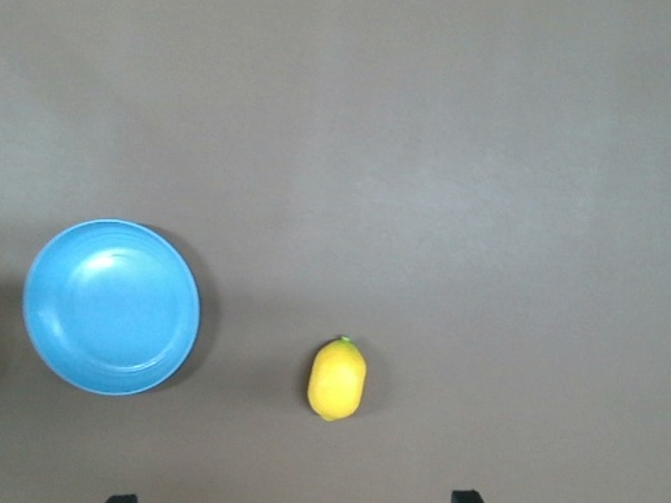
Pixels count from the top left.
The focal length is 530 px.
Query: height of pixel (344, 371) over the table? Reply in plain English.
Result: Measured up from the table, pixel (344, 371) is at 2.5 in.
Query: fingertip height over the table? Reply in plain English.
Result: The tool tip's height over the table is 17.7 in.
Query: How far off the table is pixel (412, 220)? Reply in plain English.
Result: Relative to the table, the height of pixel (412, 220) is 0.0 in.
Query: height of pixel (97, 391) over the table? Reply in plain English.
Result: Relative to the table, the height of pixel (97, 391) is 0.9 in.
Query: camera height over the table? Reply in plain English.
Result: The camera is 23.8 in above the table.
